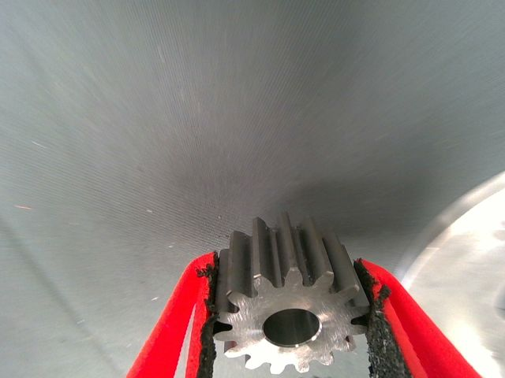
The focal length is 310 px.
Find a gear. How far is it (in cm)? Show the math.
Location: (289, 295)
Endpoints: (216, 292), (365, 295)
Size in the image = √((365 - 216)² + (295 - 292)²) = 149 px
True size ≈ 3.8 cm
Distance = focal length · true size / size in the image = 310 · 3.8 / 149 = 7.9 cm
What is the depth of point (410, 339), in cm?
6.5
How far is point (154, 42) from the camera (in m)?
0.08
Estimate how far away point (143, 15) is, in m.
0.08
